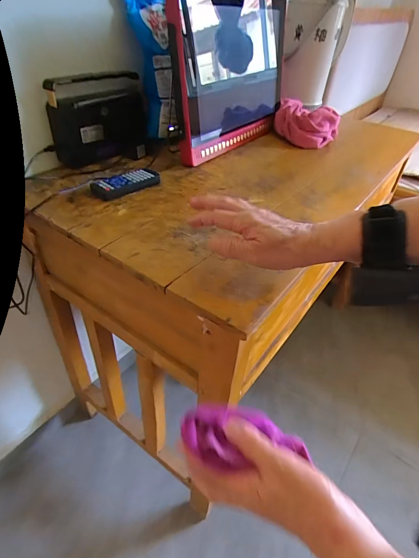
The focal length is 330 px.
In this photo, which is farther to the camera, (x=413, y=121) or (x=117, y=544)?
(x=413, y=121)

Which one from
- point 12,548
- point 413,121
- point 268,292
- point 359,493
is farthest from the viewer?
point 413,121

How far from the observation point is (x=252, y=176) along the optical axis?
647 millimetres

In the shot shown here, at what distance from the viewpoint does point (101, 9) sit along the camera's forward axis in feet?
1.833

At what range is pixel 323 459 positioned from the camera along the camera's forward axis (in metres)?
0.907

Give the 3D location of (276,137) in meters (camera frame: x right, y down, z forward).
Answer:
(0.166, -0.349, 0.818)

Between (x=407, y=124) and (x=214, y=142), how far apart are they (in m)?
1.419

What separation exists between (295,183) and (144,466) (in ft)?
2.655

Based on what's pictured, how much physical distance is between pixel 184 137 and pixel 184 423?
19.82 inches

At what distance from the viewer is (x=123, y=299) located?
49.9 centimetres

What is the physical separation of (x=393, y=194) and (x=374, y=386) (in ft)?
2.092

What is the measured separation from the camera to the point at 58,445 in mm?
918

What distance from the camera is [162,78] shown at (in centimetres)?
64.6

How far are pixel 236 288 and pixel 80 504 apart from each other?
794 mm

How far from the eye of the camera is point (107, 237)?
452 mm

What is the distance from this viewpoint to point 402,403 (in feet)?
3.519

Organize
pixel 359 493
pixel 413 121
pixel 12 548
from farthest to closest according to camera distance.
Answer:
1. pixel 413 121
2. pixel 359 493
3. pixel 12 548

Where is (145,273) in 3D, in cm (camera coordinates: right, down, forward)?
(-7.7, -0.7, 40.0)

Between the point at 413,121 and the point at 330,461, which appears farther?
the point at 413,121

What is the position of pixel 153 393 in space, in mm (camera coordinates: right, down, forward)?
(-103, 211, 610)

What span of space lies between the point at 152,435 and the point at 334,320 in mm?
923

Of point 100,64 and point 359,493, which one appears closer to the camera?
point 100,64

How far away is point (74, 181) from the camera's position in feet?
1.876
